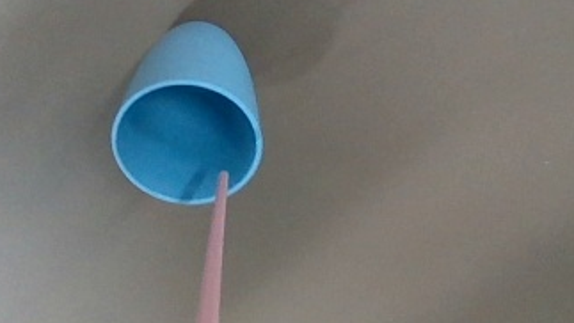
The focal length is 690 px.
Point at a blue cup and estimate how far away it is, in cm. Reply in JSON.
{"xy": [187, 125], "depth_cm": 43.2}
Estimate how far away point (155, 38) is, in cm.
43.0
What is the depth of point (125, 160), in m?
0.367
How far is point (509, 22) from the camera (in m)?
0.426
